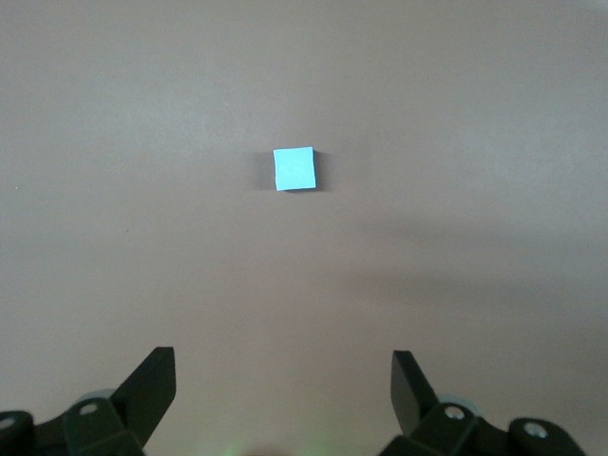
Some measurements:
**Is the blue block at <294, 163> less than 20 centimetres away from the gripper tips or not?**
no

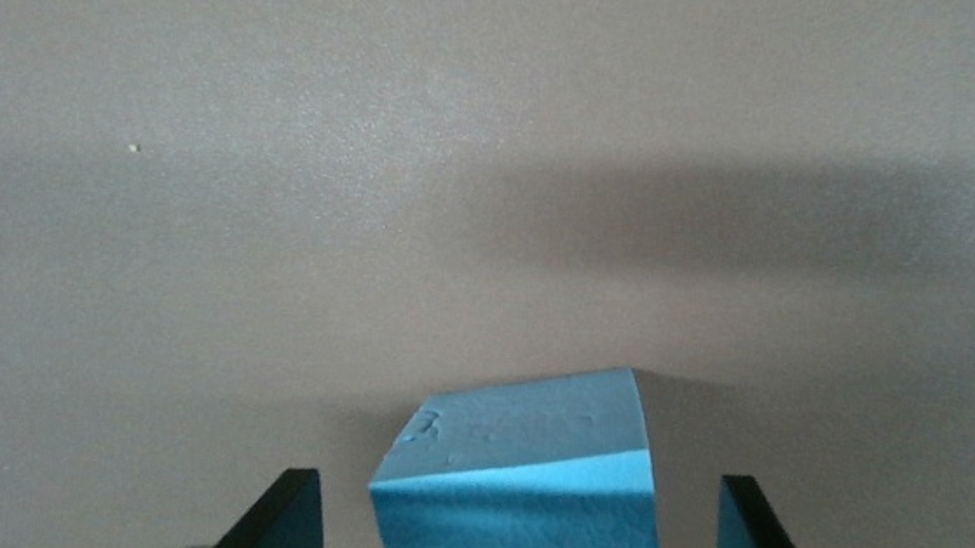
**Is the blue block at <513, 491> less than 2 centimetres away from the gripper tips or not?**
no

